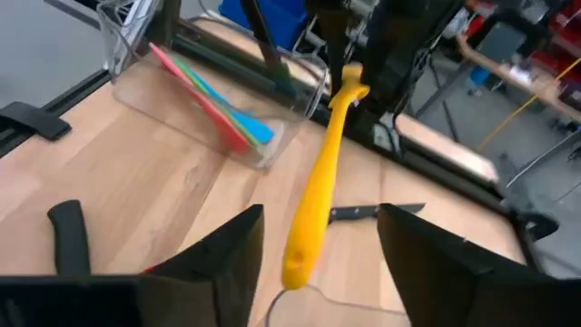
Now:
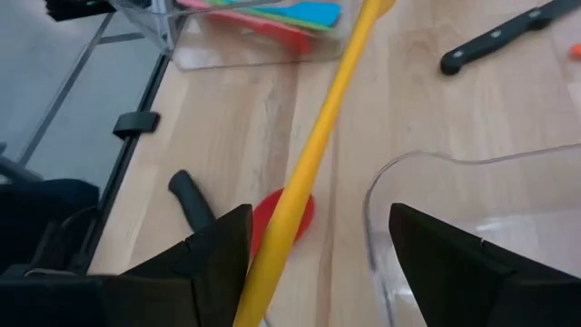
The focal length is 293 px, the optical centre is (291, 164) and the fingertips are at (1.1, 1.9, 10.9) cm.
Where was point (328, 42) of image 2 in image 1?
[255, 153]
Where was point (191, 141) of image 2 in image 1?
[95, 172]
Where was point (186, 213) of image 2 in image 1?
[56, 247]
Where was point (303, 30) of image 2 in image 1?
[244, 136]
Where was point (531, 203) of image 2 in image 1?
out of view
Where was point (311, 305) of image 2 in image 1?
out of view
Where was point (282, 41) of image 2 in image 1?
[223, 133]
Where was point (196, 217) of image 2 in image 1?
[68, 255]
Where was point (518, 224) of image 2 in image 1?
out of view
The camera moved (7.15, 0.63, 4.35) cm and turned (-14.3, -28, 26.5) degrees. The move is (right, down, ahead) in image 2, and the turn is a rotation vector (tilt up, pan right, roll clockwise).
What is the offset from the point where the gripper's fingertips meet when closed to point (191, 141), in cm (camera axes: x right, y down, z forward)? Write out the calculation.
Same point in image 1: (95, 172)
Lens distortion: small
Without the rotation = (95, 172) rotated by (14.3, 28, -26.5) degrees = (262, 147)
Parallax in x = 262 - 191 = 71 px
Pixels from centre = 262 - 291 = -29 px
Depth = (focal length * move right - pixels from centre * move ahead) / parallax = (293 * 7.15 - (-29) * 4.35) / 71 = (2094.95 - (-126.15)) / 71 = 2221.1 / 71 = 31.3 cm
Right of the camera = (x - centre x) * depth / focal length = (191 - 291) * 31.3 / 293 = -10.7 cm
Down from the camera = (y - centre y) * depth / focal length = (141 - 164) * 31.3 / 293 = -2.5 cm
Offset = (right, down, depth) - fingertips = (-10.7, -2.5, 31.3) - (1.1, 1.9, 10.9) = (-11.8, -4.4, 20.4) cm
If I closed now, would that point be between the fingertips? no
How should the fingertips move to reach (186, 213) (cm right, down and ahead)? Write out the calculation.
Same point in image 1: (56, 247)
Lens distortion: small
Without the rotation = (56, 247) rotated by (14.3, 28, -26.5) degrees = (269, 210)
Parallax in x = 269 - 186 = 83 px
Pixels from centre = 269 - 291 = -22 px
Depth = (focal length * move right - pixels from centre * move ahead) / parallax = (293 * 7.15 - (-22) * 4.35) / 83 = (2094.95 - (-95.7)) / 83 = 2190.65 / 83 = 26.4 cm
Right of the camera ≈ -9.6 cm
Down from the camera ≈ 4.5 cm
Offset = (right, down, depth) - fingertips = (-9.6, 4.5, 26.4) - (1.1, 1.9, 10.9) = (-10.7, 2.6, 15.5) cm
If I closed now, would that point be between the fingertips? no
